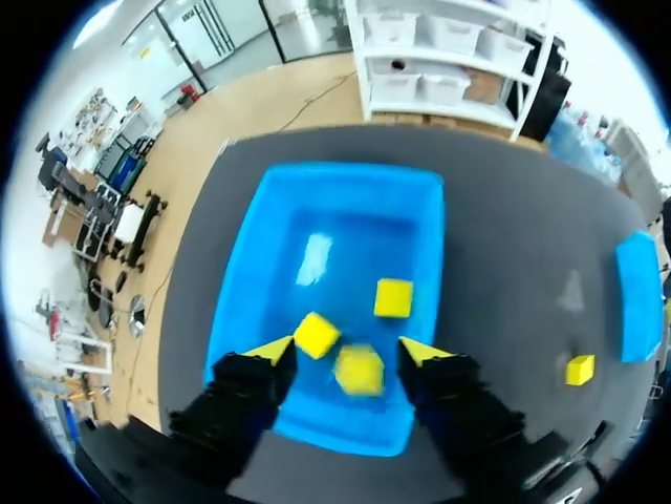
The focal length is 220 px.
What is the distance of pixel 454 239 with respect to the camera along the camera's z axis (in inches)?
8.79

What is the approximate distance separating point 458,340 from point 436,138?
0.28m

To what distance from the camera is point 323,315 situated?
21.5 centimetres

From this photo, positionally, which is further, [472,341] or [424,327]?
[472,341]

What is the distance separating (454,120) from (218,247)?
1.59 m

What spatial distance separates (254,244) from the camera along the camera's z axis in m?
0.20

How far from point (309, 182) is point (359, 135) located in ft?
0.47

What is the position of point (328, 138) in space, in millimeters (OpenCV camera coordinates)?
(-26, -180, 302)

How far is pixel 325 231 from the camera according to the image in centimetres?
24.6

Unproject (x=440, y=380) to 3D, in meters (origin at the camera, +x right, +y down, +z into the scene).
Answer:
(0.042, 0.054, 0.079)

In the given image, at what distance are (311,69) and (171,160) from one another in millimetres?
1790

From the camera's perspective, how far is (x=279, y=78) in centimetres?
177.3

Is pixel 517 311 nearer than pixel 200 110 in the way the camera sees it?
Yes

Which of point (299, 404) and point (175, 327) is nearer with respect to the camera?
point (299, 404)

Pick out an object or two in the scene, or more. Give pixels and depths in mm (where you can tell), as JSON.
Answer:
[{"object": "blurred yellow cube", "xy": [360, 369]}, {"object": "square-on yellow cube", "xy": [394, 297], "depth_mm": 194}, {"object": "tilted yellow cube", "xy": [315, 334], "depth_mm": 184}]

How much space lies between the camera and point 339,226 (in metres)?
0.25

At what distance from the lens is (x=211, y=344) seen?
151mm

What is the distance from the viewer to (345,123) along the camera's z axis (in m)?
1.31
